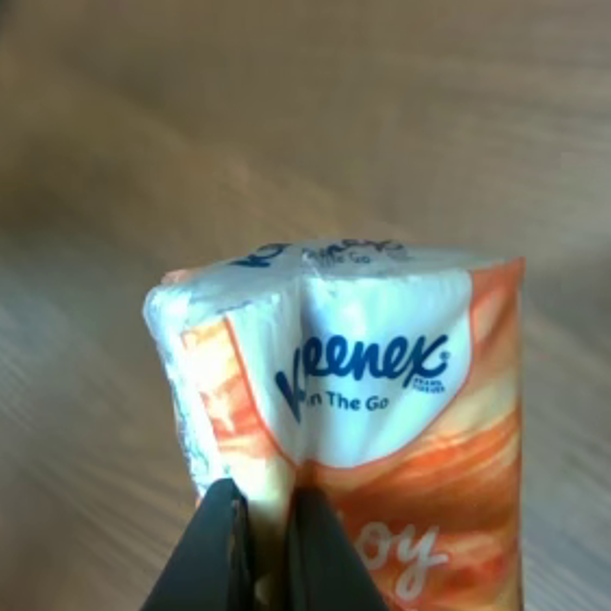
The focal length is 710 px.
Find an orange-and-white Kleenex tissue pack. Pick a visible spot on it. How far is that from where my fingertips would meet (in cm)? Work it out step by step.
Where the fingertips would meet: pixel (275, 521), depth ≈ 9.5 cm
Orange-and-white Kleenex tissue pack: pixel (338, 342), depth ≈ 9.4 cm
Ahead = object depth − fingertip depth = 9.4 − 9.5 = -0.1 cm
Right of the fingertips ≈ 0.8 cm
Down from the fingertips ≈ -2.4 cm
Total distance = √(ahead² + right² + down²) = √((-0.1)² + 0.8² + (-2.4)²) = 2.5 cm
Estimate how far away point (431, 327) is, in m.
0.097
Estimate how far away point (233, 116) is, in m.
0.367
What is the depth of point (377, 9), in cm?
32.3
